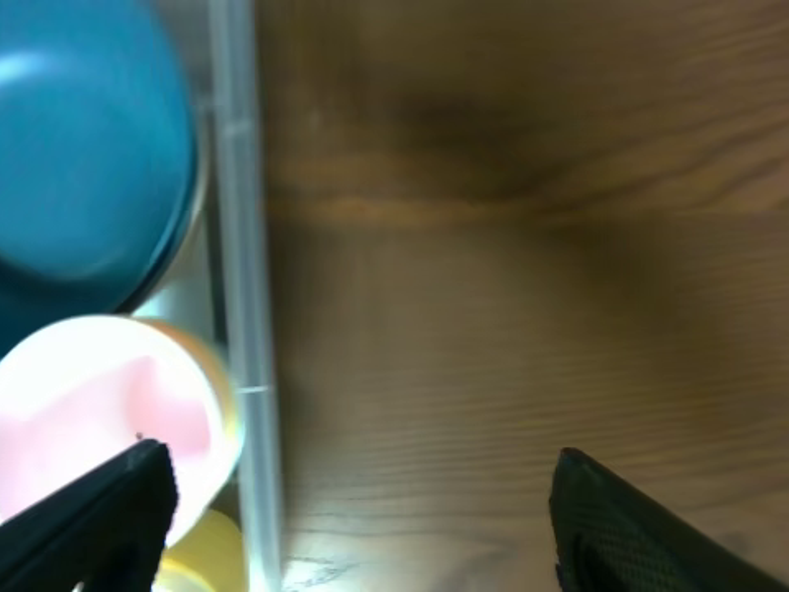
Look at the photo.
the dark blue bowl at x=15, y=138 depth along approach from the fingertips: 20 cm
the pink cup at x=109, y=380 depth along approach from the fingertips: 9 cm
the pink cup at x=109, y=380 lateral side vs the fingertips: Left
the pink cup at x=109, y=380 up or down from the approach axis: Down
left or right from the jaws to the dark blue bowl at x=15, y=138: Left
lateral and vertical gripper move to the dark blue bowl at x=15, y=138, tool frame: 17 cm left, then 3 cm up
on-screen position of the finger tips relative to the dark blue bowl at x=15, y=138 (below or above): Below
